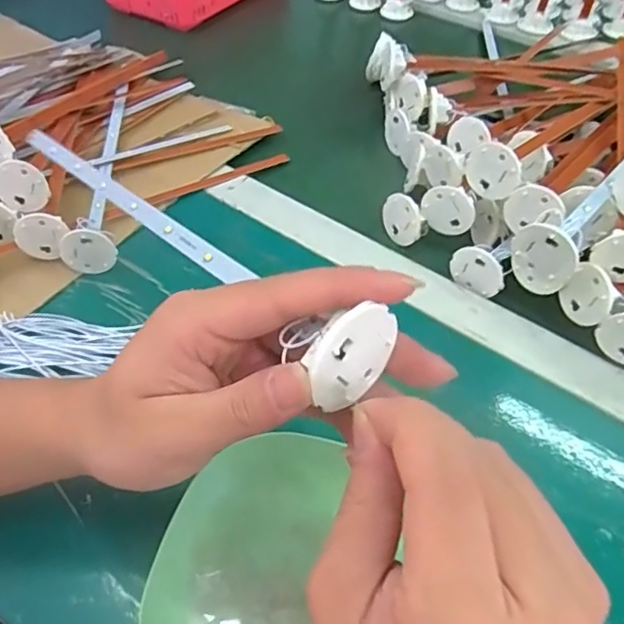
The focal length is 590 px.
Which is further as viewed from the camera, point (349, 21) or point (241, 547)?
point (349, 21)

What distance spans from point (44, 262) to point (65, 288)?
0.103ft

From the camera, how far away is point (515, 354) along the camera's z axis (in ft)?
1.274

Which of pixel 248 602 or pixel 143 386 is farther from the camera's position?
pixel 248 602

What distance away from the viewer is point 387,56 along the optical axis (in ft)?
1.780

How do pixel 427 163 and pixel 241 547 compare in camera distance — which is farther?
pixel 427 163

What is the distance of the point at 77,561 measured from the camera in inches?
11.29

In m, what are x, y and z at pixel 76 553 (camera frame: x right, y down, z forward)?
(-0.123, 0.127, 0.289)

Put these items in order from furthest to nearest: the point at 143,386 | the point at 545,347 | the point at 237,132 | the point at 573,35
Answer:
the point at 573,35, the point at 237,132, the point at 545,347, the point at 143,386

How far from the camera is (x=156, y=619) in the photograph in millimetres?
248

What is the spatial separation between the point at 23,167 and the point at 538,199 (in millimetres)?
352

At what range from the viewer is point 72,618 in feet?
0.884

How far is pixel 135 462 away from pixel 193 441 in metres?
0.025

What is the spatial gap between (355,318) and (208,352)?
0.055 m

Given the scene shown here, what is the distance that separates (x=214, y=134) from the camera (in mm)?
533

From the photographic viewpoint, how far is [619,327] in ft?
1.211

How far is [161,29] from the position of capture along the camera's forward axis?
70.6 centimetres

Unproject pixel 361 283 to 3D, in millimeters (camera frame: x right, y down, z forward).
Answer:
(15, -8, 186)

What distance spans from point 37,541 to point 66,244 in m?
0.200

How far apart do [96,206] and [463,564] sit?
0.382 meters

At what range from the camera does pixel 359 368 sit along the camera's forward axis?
0.198m

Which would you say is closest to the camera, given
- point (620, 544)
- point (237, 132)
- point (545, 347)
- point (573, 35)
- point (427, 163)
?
point (620, 544)

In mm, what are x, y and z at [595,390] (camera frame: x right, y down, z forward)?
(172, 50, 379)
